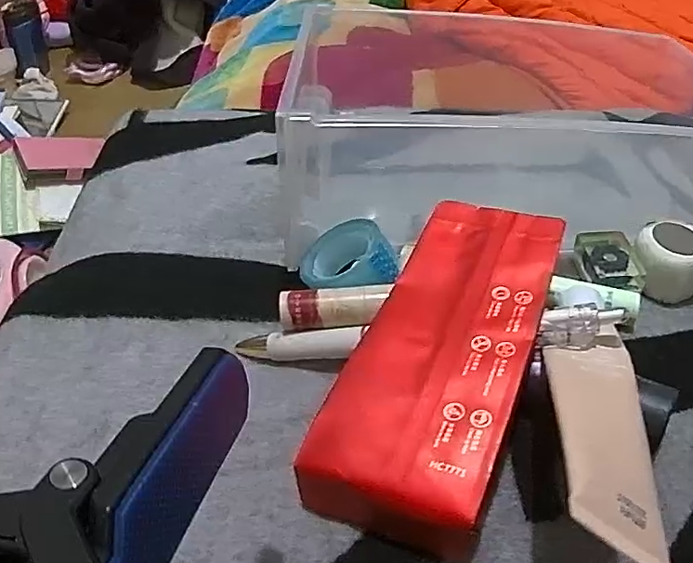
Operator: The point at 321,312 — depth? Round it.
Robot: It's 9 inches away.
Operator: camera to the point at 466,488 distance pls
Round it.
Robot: Looks like 6 inches.
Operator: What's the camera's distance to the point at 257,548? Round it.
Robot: 6 inches from the camera.
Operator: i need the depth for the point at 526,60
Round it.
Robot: 14 inches, roughly.
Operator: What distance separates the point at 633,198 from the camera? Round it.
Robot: Roughly 10 inches.
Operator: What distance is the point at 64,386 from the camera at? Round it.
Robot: I'd say 8 inches.
